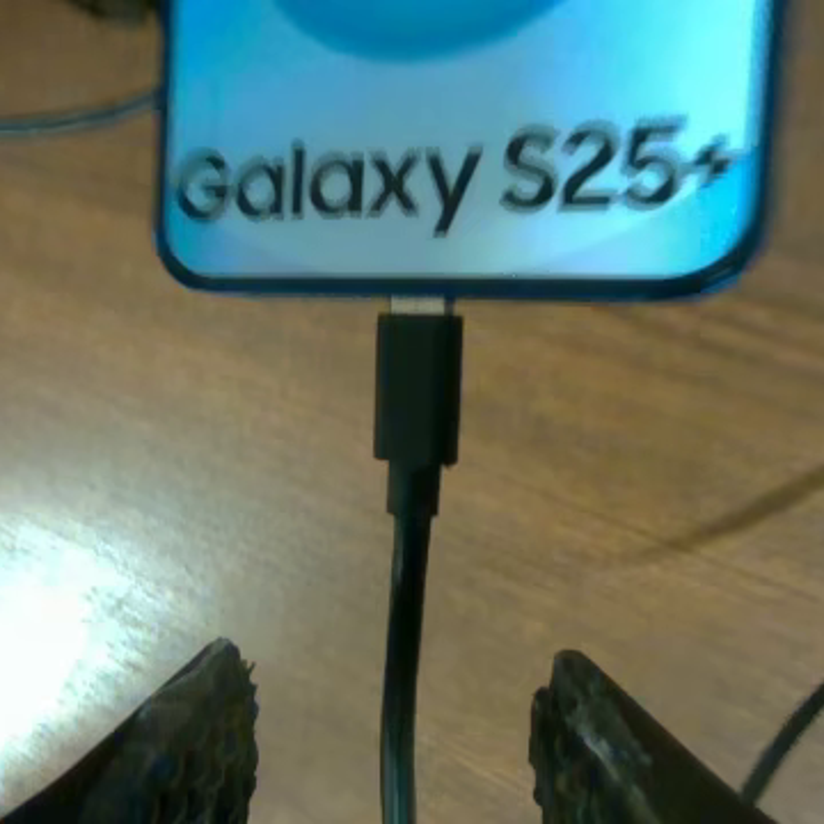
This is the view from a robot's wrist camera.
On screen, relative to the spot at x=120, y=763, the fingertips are higher.
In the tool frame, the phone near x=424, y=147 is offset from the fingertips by 0.3 cm right, 6.3 cm up and 2.0 cm forward.
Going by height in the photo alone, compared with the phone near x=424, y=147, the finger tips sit lower.
